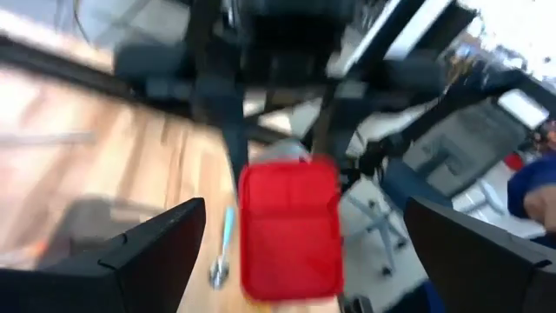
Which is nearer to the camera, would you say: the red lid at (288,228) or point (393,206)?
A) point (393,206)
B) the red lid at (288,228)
B)

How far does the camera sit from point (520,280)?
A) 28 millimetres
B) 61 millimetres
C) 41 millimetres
B)

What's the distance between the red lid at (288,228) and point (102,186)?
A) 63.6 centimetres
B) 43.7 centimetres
B)

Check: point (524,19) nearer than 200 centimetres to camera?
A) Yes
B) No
B)

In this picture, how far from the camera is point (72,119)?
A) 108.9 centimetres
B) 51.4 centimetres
B)

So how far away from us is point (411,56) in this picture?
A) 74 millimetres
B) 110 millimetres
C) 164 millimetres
C)

